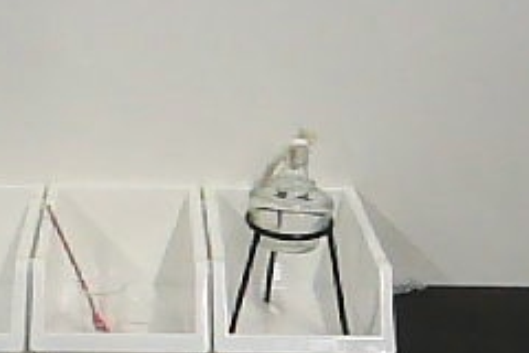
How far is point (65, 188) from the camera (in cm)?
110.1
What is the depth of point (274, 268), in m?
1.116
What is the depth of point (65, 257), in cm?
110.6
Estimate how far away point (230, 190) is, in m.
1.098
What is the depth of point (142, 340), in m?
0.925
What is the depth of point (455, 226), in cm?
111.4
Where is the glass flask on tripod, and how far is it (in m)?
(292, 210), 1.005 m
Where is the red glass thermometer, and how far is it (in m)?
(100, 321), 1.039 m
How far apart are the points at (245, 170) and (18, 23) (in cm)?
26.8
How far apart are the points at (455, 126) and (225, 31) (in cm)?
24.8
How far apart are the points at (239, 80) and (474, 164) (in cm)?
25.6
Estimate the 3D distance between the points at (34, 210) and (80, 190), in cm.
5.3
